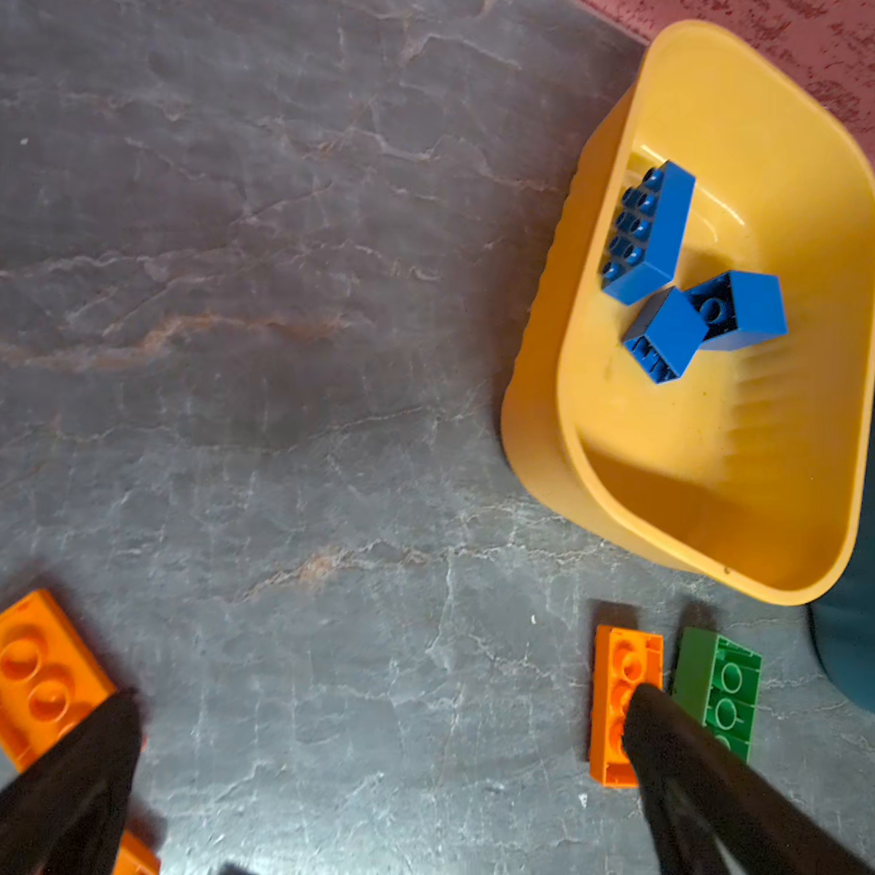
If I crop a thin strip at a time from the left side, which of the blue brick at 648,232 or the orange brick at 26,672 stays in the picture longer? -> the blue brick
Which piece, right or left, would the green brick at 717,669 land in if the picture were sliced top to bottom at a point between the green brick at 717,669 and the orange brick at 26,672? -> right
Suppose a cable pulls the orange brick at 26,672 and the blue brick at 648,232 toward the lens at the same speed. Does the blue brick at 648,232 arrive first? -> no
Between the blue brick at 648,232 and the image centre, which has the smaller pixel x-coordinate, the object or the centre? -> the centre
